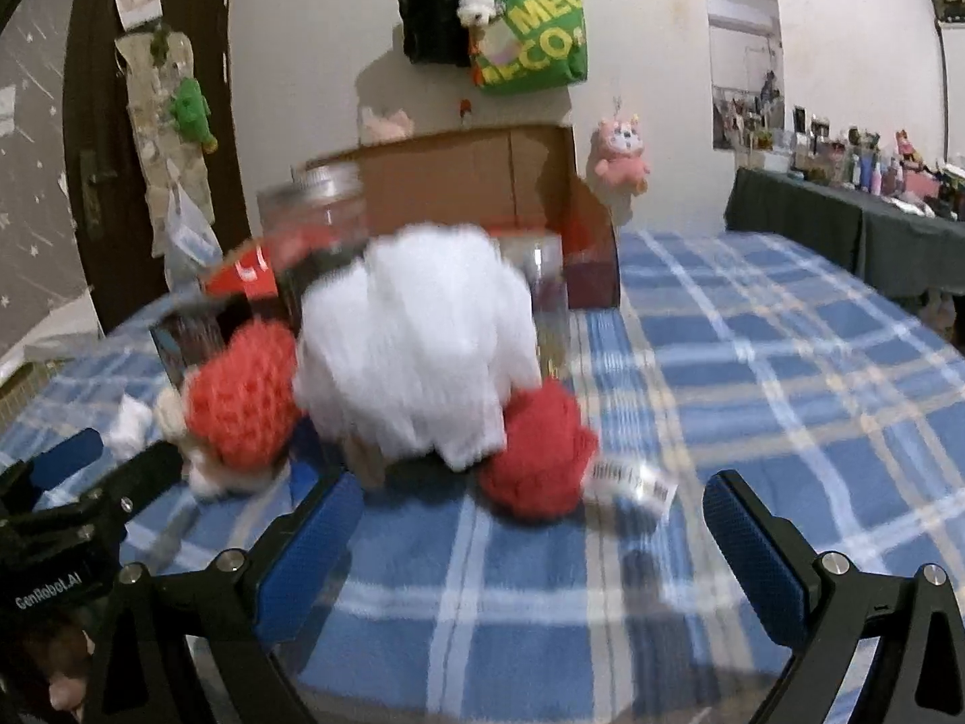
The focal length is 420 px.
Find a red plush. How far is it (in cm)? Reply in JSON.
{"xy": [535, 476], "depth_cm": 13.6}
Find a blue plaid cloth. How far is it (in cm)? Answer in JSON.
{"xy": [475, 655], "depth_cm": 9.8}
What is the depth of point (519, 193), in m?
0.497
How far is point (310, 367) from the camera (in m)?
0.127
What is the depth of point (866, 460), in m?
0.142
